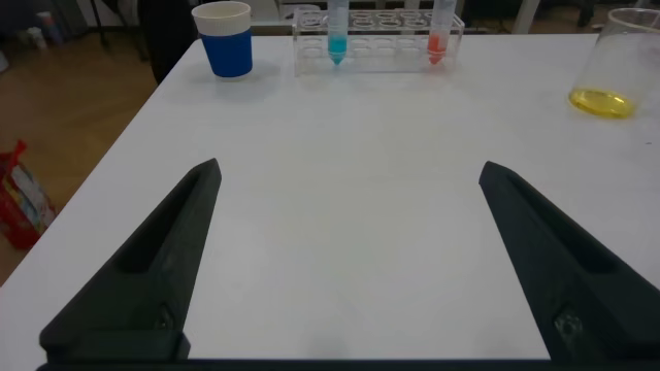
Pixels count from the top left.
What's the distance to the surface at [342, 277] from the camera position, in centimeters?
25.3
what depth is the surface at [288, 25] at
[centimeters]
196.3
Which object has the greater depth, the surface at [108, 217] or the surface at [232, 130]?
surface at [232, 130]
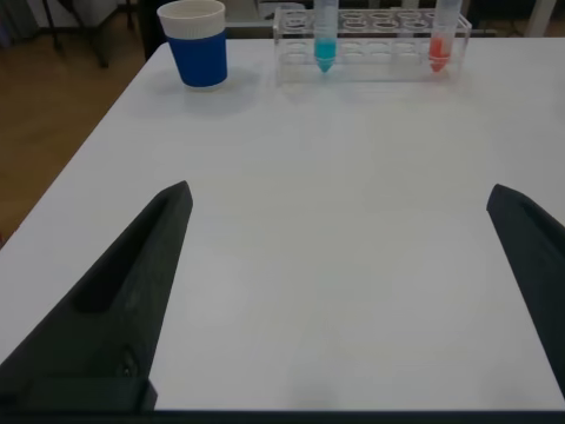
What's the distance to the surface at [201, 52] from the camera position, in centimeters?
44.9
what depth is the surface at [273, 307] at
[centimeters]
25.7
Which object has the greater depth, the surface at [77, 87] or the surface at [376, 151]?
surface at [77, 87]
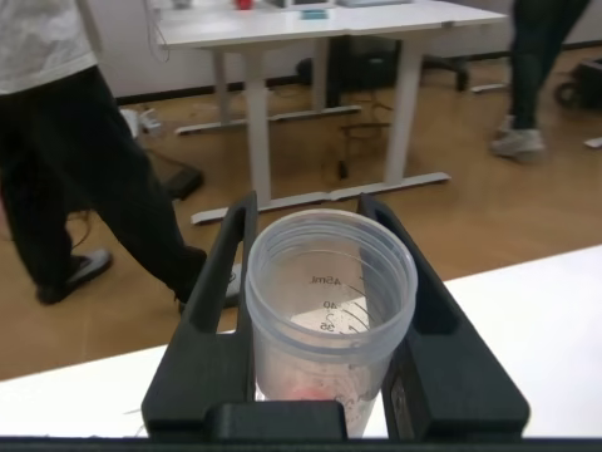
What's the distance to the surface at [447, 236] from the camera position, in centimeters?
159.1
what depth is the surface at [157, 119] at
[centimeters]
238.3
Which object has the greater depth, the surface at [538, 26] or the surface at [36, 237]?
surface at [538, 26]
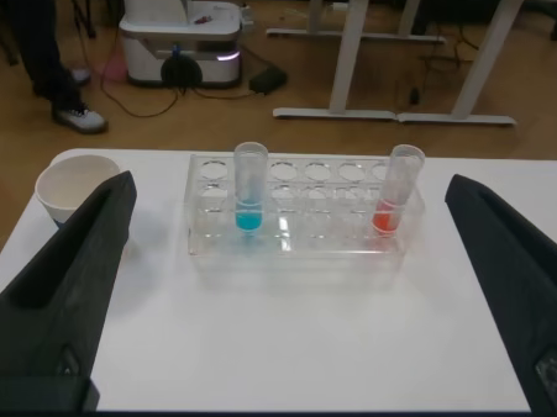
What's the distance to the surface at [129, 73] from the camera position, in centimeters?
196.6
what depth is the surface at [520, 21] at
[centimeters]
302.4
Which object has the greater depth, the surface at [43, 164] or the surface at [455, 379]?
surface at [43, 164]
